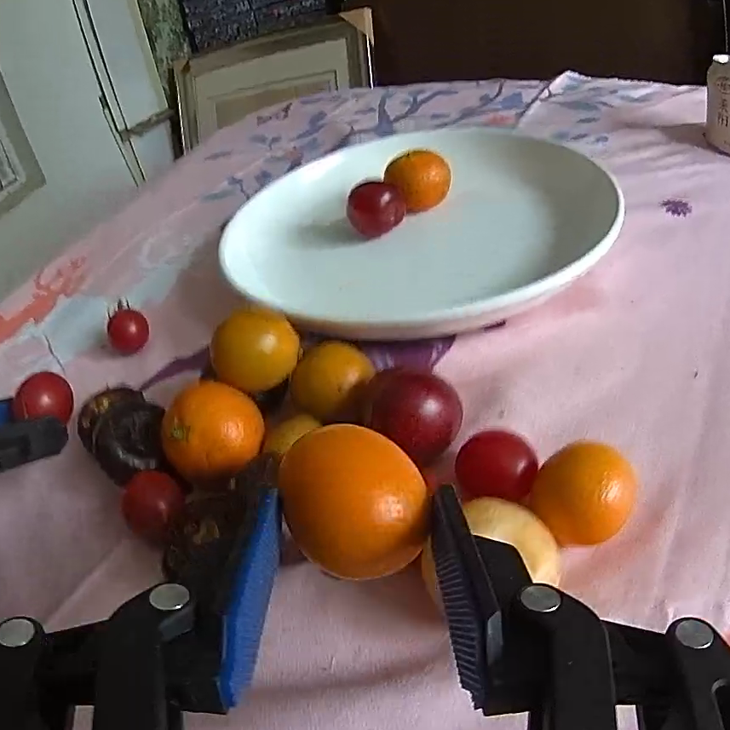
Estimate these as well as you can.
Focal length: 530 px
Check whether the cherry tomato at pixel [375, 207] measures more than 3.5 inches from side to side.
Answer: nope
At what distance from the camera does the cherry tomato at pixel [375, 207] appear in inches? No need to be exact.
Answer: 13 inches
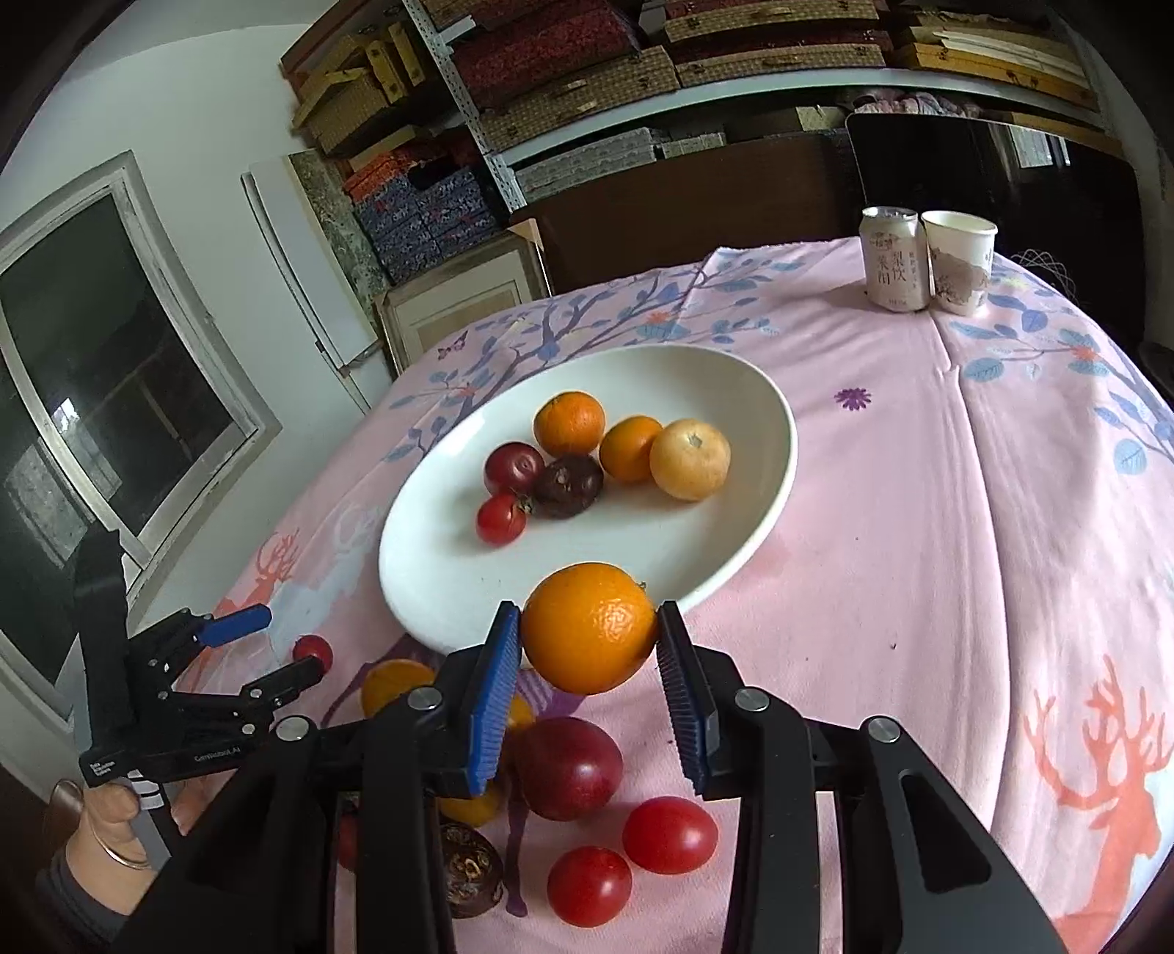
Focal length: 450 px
Check whether the yellow fruit at pixel [690, 452] measures more than 3.6 inches from side to side.
Answer: nope
At what distance from the camera does the orange at pixel [588, 621] appear in inches? No need to be exact.
Answer: 4 inches
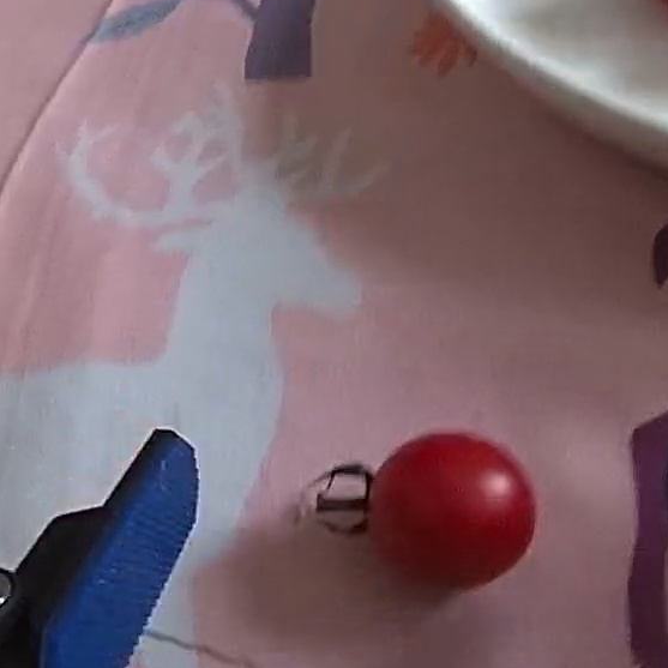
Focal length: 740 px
Check whether the red tomato at pixel [450, 504] measures more than 3 inches from side to side.
Answer: nope
At what distance from the camera does the pink deer-print cloth appear in inches? No need to be exact.
Answer: 9 inches
